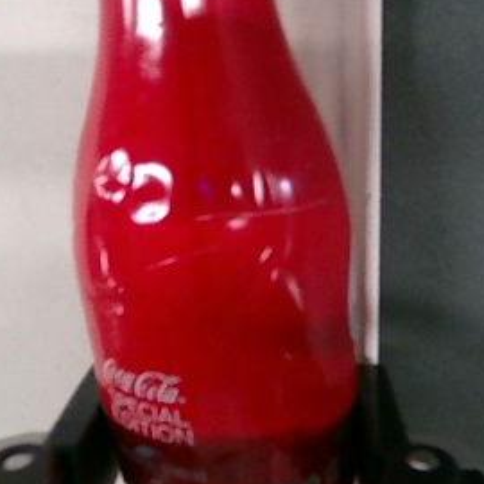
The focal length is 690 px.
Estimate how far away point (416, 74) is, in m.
0.166
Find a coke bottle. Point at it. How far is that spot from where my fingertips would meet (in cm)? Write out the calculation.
Where the fingertips would meet: at (230, 398), depth ≈ 15.5 cm
Coke bottle: at (212, 269), depth ≈ 11.4 cm
Ahead = object depth − fingertip depth = 11.4 − 15.5 = -4.1 cm
Right of the fingertips ≈ 0.0 cm
Down from the fingertips ≈ -3.5 cm
Distance = √(ahead² + right² + down²) = √((-4.1)² + 0.0² + (-3.5)²) = 5.4 cm
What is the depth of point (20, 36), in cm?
18.4
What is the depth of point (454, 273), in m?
0.173
